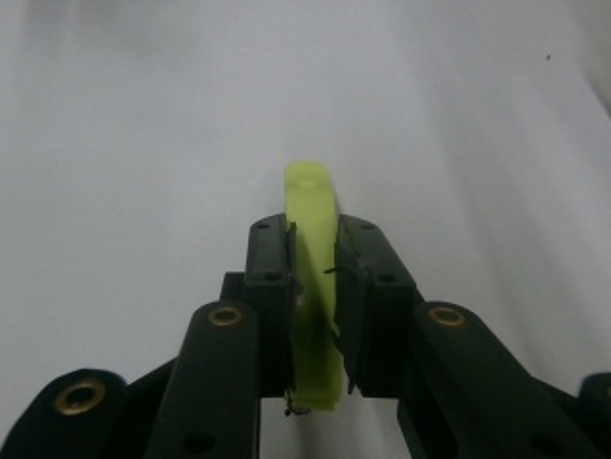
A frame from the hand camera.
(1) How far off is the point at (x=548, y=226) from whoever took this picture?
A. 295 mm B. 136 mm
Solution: B. 136 mm
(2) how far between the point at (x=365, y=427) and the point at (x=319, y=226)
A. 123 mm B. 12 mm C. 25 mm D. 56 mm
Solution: D. 56 mm
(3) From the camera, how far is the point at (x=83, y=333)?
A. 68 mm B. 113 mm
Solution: B. 113 mm
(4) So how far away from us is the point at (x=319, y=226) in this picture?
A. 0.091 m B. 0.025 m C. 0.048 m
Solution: A. 0.091 m
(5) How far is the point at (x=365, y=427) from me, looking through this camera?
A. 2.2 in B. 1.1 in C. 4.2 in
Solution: C. 4.2 in
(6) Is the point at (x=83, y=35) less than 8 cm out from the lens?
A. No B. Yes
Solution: A. No
